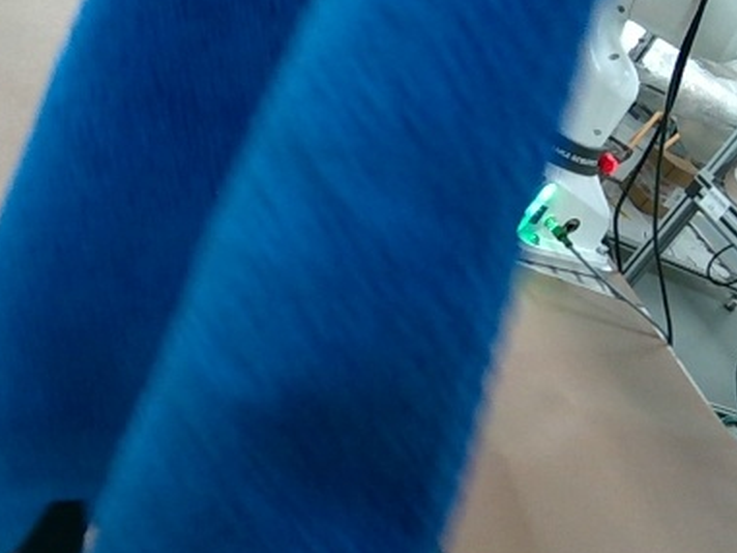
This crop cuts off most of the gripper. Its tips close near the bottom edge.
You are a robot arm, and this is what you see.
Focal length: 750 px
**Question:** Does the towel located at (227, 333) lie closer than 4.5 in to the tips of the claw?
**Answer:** yes

